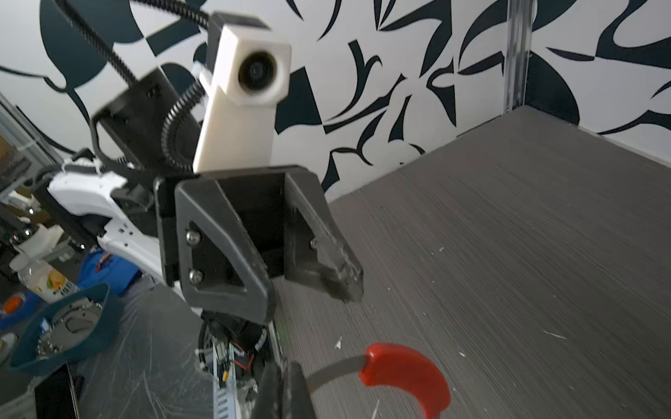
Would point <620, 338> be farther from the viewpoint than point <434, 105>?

No

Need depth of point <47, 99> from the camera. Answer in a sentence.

From where the picture was taken, point <47, 99> is about 19.2 inches away.

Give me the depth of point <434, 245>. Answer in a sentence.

Seen from the camera, point <434, 245> lies at a depth of 24.1 inches.

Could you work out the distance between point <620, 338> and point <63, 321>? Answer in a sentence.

In the real scene, point <620, 338> and point <63, 321> are separated by 40.8 inches, point to point.

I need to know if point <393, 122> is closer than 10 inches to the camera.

No

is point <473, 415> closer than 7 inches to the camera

No

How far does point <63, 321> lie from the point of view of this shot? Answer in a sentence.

The camera is separated from point <63, 321> by 26.0 inches.

